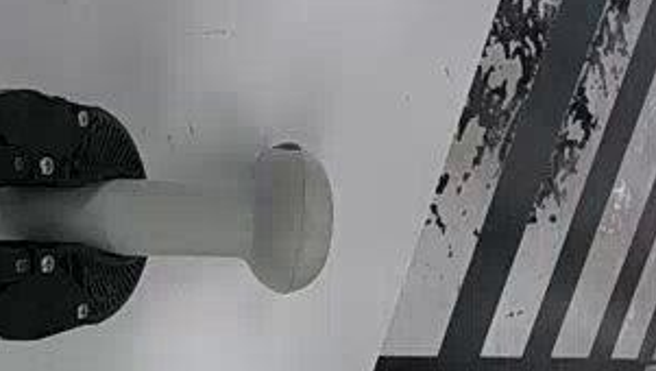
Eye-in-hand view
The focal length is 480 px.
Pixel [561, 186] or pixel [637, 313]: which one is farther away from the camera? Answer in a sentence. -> Pixel [637, 313] is farther.
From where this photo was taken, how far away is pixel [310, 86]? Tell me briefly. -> Looks like 1.0 feet.
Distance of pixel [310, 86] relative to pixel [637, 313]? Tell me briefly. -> Roughly 12.5 feet.
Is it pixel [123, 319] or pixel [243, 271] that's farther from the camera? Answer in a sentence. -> It would be pixel [243, 271].
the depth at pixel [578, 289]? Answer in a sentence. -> It's about 8.5 feet away.
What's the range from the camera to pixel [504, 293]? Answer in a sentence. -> The depth is 6.9 feet.
